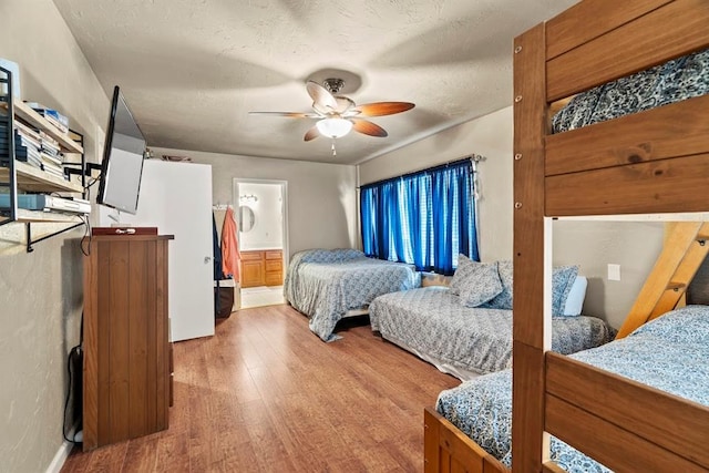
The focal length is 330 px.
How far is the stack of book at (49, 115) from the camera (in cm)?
133.4
